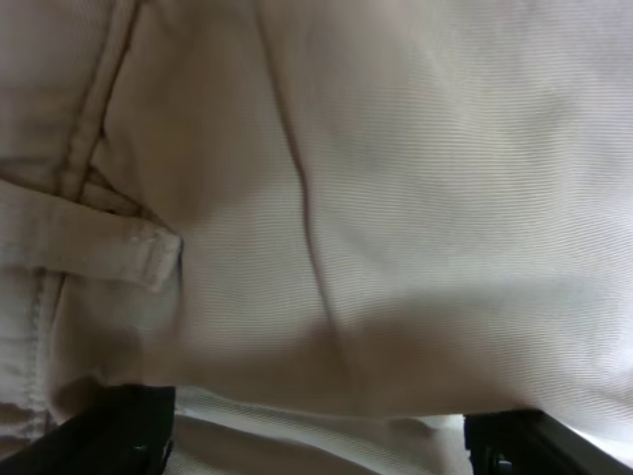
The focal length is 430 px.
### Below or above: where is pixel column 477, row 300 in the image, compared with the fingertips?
above

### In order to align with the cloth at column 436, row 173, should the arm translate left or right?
right

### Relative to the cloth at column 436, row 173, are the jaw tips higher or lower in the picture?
lower

